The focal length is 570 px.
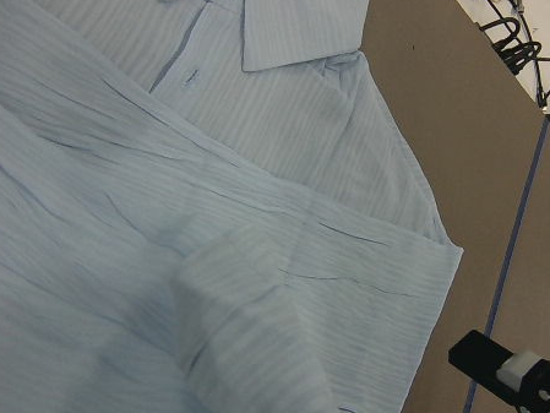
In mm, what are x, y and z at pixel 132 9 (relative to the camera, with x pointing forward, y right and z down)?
(328, -80, -111)

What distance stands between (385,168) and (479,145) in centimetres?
14.0

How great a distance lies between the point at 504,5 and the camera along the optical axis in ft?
2.453

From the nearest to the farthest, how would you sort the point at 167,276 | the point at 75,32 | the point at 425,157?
the point at 75,32 → the point at 167,276 → the point at 425,157

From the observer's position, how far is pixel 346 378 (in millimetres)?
410

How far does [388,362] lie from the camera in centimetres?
43.5

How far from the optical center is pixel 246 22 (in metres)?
0.372

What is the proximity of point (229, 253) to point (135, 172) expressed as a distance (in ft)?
0.228

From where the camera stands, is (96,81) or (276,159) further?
(276,159)

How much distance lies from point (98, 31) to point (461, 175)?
33.9 cm

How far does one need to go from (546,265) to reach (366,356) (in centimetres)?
29.7

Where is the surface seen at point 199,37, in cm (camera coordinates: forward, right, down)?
(35.2, -4.6, -10.3)

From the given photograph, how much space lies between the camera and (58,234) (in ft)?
0.977

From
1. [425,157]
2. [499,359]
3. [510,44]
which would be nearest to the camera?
[499,359]

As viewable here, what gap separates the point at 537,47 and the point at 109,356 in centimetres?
61.7

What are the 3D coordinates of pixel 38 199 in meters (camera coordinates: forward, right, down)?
(0.293, -0.117, -0.004)

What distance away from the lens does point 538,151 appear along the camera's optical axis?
23.70 inches

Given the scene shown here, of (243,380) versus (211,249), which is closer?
(243,380)

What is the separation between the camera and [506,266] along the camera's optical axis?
558mm

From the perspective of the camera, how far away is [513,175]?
571 millimetres

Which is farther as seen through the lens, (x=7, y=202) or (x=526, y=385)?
(x=7, y=202)

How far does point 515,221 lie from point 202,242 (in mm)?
366

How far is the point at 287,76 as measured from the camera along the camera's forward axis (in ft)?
1.290
